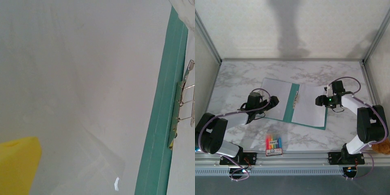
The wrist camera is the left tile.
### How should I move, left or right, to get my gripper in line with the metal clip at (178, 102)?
right

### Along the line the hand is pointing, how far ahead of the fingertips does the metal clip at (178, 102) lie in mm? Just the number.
128

